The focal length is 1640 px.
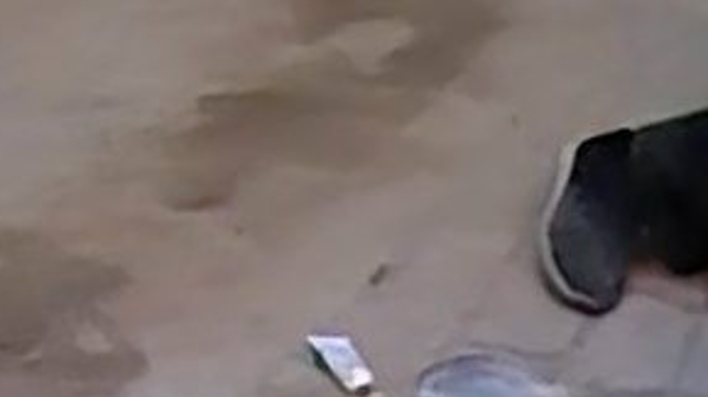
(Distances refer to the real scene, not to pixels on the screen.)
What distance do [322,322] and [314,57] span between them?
2.161ft

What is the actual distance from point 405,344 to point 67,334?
0.363m

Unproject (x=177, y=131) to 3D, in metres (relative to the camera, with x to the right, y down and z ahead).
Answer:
(-0.241, -0.092, 2.236)

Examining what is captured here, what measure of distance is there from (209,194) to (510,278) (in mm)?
524

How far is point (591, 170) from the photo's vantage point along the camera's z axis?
1832 millimetres

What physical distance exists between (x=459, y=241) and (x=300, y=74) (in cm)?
58.0

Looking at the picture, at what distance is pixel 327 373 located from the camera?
1.691 metres

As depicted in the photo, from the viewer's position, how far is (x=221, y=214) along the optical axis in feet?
6.543

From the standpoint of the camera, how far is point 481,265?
1.822 meters

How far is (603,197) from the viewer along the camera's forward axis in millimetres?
1817

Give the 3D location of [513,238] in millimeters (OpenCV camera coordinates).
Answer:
(175, 45, 1828)

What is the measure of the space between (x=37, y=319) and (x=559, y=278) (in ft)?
1.848

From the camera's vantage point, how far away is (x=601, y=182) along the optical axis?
1816 mm

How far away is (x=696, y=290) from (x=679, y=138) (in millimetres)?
183

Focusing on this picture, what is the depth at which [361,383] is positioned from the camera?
1.676 metres

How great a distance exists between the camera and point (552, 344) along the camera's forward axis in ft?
5.771

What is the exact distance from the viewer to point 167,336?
68.33 inches

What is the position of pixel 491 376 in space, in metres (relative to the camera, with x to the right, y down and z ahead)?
(0.124, 0.161, 1.499)
